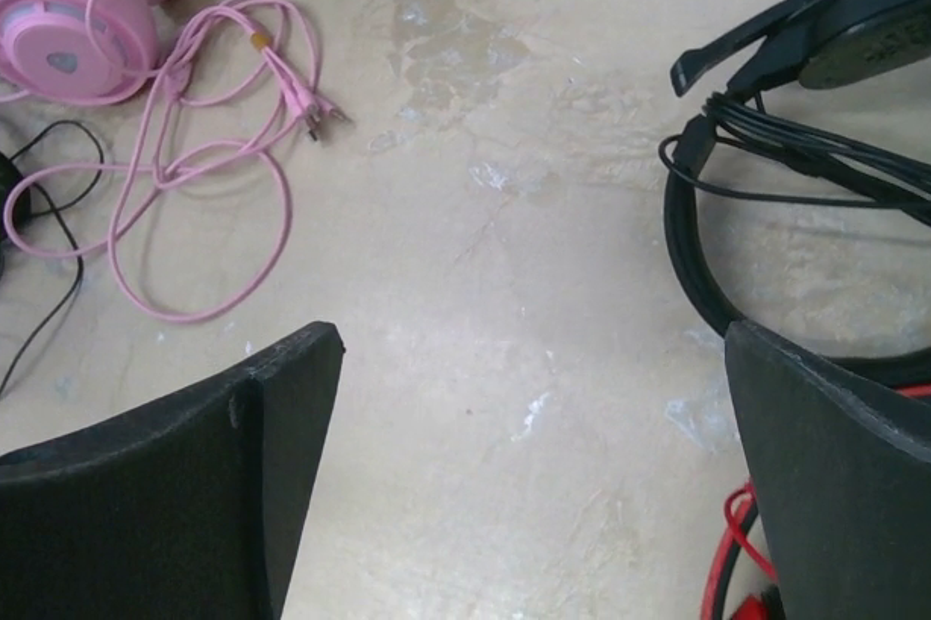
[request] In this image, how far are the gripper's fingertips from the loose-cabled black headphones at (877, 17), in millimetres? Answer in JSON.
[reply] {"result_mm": 211}
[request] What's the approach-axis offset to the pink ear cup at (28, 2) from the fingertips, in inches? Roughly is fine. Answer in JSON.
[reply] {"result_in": 12}
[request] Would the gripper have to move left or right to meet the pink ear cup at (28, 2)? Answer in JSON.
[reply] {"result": "left"}
